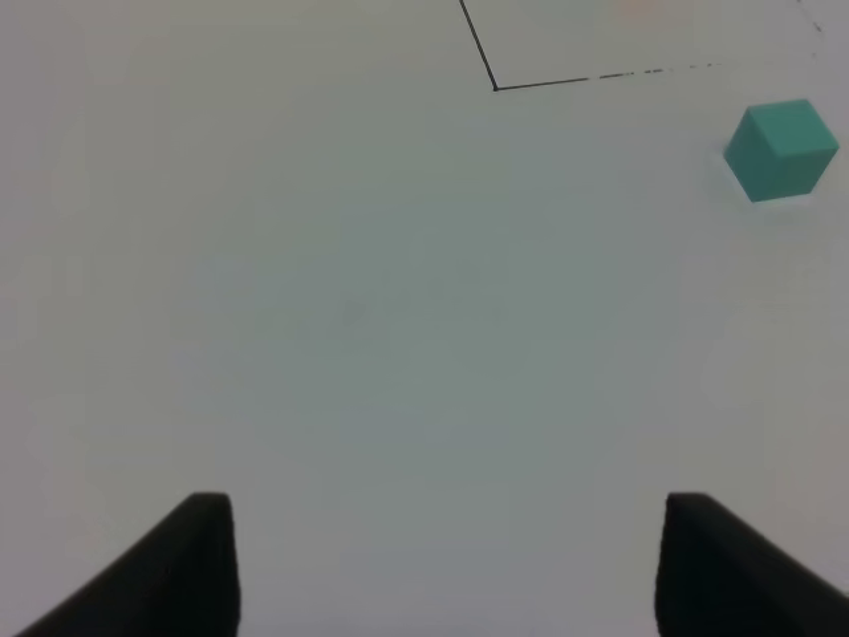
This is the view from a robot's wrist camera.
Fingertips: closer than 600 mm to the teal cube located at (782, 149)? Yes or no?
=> yes
